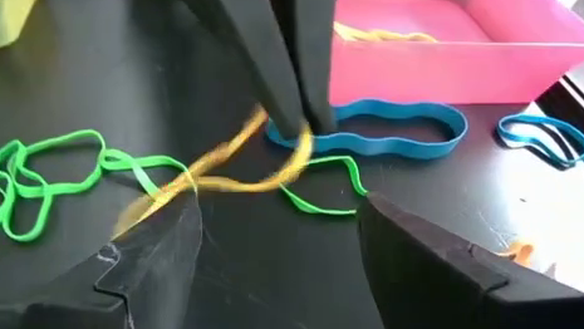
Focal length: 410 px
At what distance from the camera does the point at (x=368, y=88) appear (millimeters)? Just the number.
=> 324
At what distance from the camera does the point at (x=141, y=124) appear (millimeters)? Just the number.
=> 288
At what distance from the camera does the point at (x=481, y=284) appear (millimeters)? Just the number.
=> 66
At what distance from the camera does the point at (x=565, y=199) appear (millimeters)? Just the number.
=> 318
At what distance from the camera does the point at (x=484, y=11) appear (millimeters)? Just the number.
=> 444
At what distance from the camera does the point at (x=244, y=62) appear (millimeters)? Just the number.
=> 99
